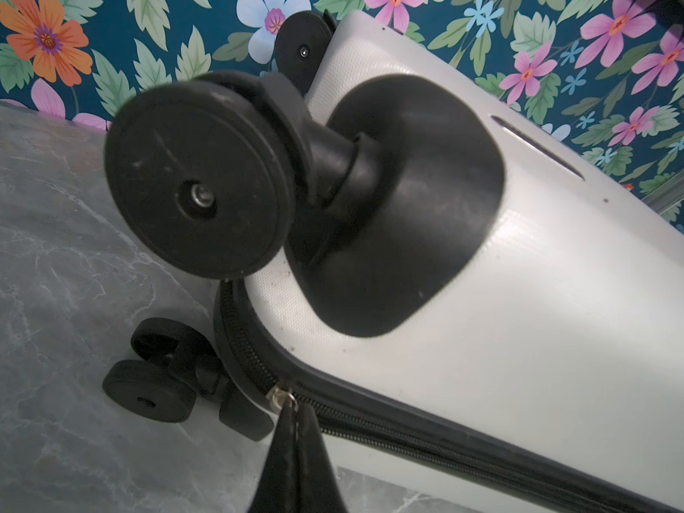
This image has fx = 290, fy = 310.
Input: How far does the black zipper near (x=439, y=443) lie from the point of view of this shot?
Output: 133 millimetres.
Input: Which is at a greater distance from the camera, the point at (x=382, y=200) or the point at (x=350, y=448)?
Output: The point at (x=350, y=448).
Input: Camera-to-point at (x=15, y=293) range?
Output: 188 millimetres.
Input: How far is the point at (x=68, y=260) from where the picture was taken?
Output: 222 millimetres.
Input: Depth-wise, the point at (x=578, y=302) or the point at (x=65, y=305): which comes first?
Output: The point at (x=578, y=302).
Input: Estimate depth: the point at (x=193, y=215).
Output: 73 millimetres.
